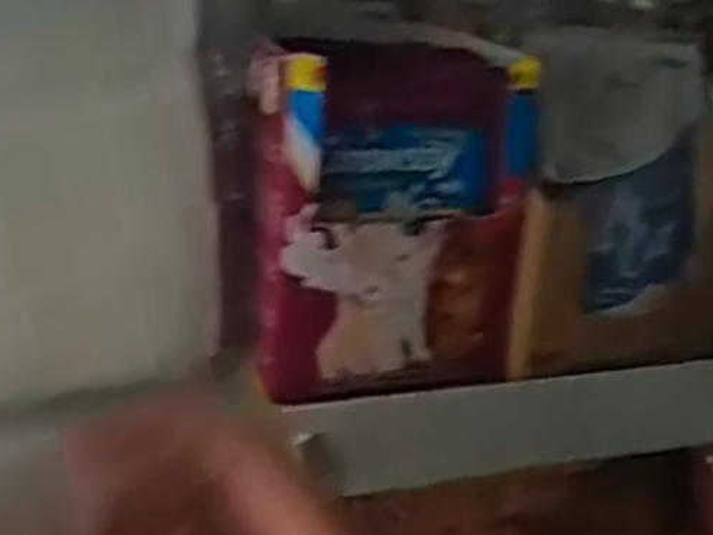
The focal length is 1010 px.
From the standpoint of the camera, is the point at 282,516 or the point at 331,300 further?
the point at 331,300

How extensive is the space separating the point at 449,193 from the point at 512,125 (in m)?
0.03

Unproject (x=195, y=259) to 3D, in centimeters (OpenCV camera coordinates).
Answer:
(-5.6, -0.3, 35.3)

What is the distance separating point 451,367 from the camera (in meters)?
0.38

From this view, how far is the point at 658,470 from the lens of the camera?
600mm

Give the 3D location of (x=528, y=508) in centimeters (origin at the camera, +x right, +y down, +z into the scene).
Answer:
(9.2, 12.8, 53.5)

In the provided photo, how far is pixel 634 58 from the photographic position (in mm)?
378

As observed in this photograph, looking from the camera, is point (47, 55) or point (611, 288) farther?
point (611, 288)

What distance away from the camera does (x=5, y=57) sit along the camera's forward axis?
12.78 inches

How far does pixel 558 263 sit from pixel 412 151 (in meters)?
0.07

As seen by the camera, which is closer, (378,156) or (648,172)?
(378,156)

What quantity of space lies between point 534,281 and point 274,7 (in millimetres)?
158

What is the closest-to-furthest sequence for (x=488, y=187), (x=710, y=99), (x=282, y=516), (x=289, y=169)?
(x=282, y=516), (x=289, y=169), (x=488, y=187), (x=710, y=99)

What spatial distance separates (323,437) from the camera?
345mm

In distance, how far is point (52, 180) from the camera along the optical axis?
0.33 meters

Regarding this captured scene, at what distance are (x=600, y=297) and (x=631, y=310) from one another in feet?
0.05

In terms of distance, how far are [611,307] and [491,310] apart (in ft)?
0.17

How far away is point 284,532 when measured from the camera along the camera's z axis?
22.0 centimetres

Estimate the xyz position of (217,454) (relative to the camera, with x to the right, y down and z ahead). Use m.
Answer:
(-0.030, 0.041, 0.224)

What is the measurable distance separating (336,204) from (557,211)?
80mm

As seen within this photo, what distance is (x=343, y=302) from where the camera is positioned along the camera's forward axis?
0.35 metres

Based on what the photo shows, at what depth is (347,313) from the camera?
0.35 m

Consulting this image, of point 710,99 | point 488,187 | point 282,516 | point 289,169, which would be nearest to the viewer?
point 282,516
